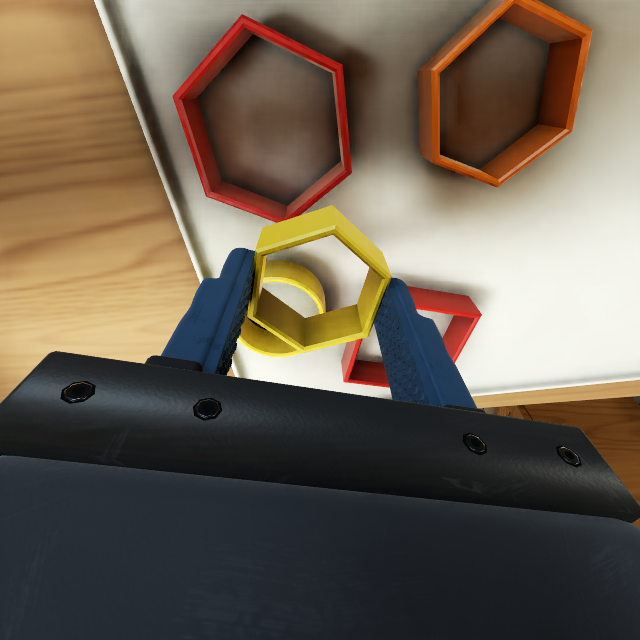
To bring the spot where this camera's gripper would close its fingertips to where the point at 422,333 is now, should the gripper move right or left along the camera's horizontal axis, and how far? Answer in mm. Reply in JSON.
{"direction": "right", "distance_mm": 36}

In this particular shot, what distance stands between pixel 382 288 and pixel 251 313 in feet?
0.187

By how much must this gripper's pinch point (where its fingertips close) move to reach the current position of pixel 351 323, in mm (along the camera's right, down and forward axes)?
(16, 18, 11)

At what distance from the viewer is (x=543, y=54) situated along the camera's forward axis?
164 millimetres

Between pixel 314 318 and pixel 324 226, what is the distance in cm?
6.0

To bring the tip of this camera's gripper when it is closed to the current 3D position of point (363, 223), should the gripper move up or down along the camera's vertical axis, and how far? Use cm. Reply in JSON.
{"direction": "up", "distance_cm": 4.3}

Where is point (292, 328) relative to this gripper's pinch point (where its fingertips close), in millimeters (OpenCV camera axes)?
(-12, 21, 11)

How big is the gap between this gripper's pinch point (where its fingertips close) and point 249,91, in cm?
10.6

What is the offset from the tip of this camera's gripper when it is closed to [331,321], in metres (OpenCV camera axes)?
(0.007, 0.017, 0.018)

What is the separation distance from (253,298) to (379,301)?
0.176 feet

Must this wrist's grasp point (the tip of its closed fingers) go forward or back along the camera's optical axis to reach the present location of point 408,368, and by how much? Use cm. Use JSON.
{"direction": "back", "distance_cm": 4.5}

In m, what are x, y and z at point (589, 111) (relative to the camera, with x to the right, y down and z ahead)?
(0.142, -0.110, 0.178)

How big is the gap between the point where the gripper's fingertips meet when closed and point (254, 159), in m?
0.089

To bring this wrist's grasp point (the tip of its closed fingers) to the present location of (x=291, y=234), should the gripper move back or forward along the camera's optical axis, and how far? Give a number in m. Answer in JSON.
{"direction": "back", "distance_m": 0.020}

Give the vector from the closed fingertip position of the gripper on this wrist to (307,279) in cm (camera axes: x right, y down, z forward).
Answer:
(-0.7, -0.9, 6.3)

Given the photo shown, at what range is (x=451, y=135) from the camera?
7.22 inches

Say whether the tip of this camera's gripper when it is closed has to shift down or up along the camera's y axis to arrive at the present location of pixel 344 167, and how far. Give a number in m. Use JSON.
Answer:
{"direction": "up", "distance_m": 0.059}

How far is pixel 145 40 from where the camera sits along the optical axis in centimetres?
15.8

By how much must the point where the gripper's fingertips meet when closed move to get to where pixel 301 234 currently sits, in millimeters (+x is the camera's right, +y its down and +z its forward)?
(-6, -16, -23)

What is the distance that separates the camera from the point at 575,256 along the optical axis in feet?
0.743
